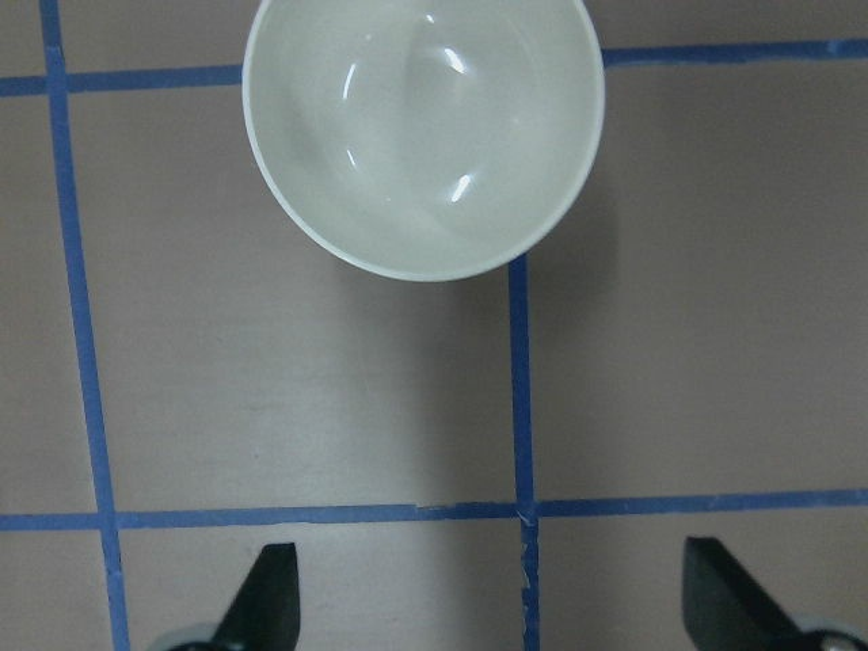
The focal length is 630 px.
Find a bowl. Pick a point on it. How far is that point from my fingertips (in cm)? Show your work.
Where the fingertips would meet: at (486, 553), depth ≈ 16.0 cm
Bowl: at (423, 132), depth ≈ 32.2 cm
Ahead = object depth − fingertip depth = 32.2 − 16.0 = 16.2 cm
Right of the fingertips ≈ -1.9 cm
Down from the fingertips ≈ -15.8 cm
Total distance = √(ahead² + right² + down²) = √(16.2² + (-1.9)² + (-15.8)²) = 22.7 cm
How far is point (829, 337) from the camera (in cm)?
34.3
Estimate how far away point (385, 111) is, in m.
0.318
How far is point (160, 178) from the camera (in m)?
0.334
